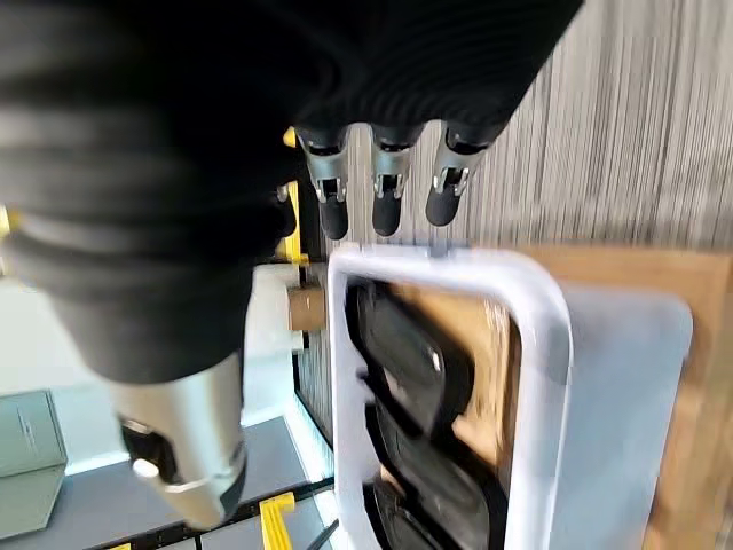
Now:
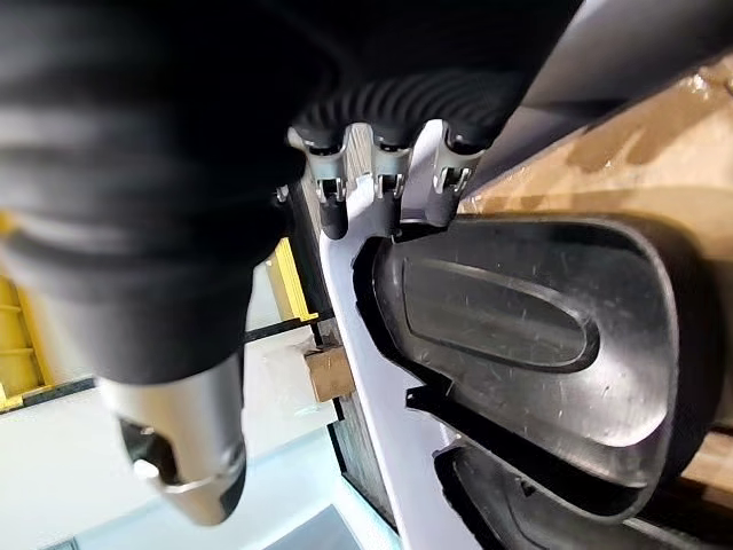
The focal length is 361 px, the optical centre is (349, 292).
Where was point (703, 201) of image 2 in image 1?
[481, 340]
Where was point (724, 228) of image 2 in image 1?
[484, 353]
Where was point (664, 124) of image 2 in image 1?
[479, 304]
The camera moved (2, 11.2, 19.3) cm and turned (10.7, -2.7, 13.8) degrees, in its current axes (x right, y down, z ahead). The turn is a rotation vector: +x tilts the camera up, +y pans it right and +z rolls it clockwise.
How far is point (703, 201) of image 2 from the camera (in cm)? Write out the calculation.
In image 1: (481, 340)
Lens distortion: small
Corrected for the turn = (481, 340) rotated by (-10.7, 2.7, -13.8) degrees = (522, 375)
Shift in x = 522 − 703 = -181 px
Pixels from centre = 522 − 349 = 173 px
Depth = (focal length × move right − pixels from centre × move ahead) / shift = (361 × 2 − 173 × 19.3) / (-181) = (722 − 3338.9) / (-181) = -2616.9 / (-181) = 14.5 cm
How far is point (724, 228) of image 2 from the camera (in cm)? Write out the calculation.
In image 1: (484, 353)
Lens distortion: small
Corrected for the turn = (484, 353) rotated by (-10.7, 2.7, -13.8) degrees = (530, 388)
Shift in x = 530 − 724 = -194 px
Pixels from centre = 530 − 349 = 181 px
Depth = (focal length × move right − pixels from centre × move ahead) / shift = (361 × 2 − 181 × 19.3) / (-194) = (722 − 3493.3) / (-194) = -2771.3 / (-194) = 14.3 cm
